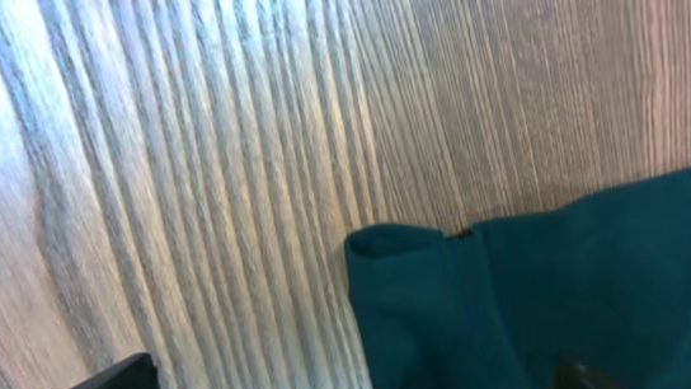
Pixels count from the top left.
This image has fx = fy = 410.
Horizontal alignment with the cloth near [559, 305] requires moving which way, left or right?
Right, that's it.
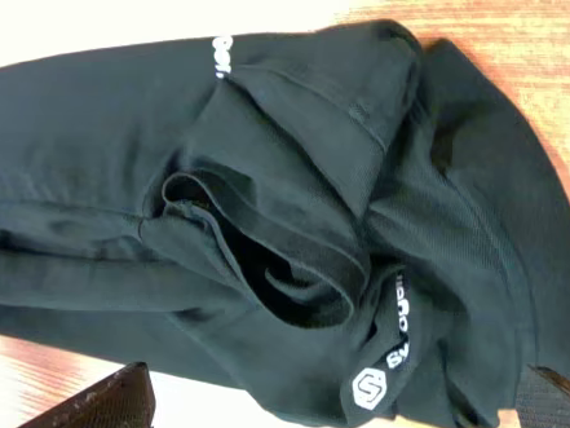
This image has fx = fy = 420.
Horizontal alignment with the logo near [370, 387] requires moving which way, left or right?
Right, that's it.
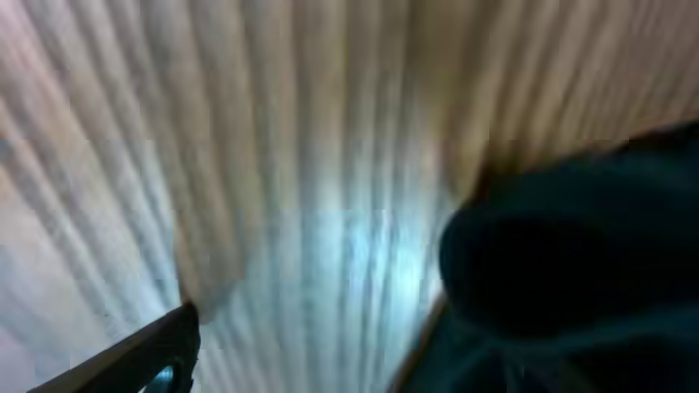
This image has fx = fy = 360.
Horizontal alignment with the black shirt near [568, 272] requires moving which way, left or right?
Right, that's it.
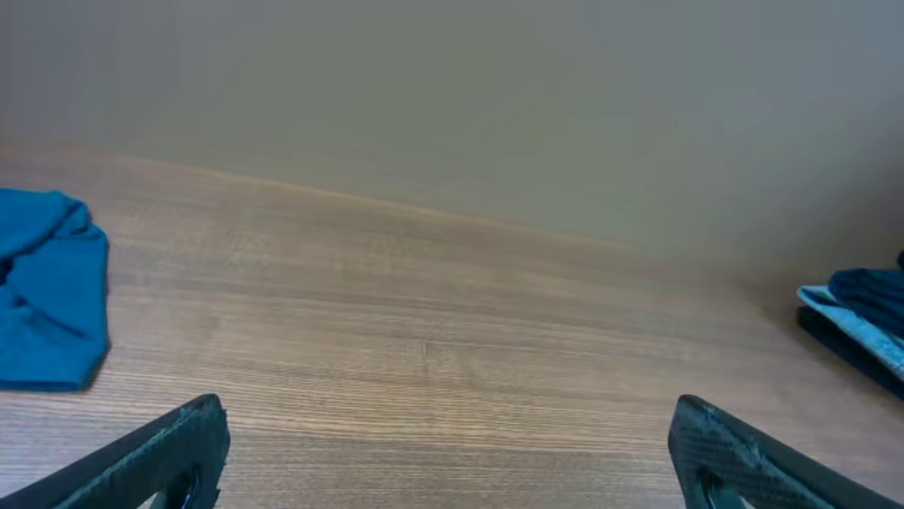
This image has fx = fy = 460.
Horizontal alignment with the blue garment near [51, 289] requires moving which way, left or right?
Left, that's it.
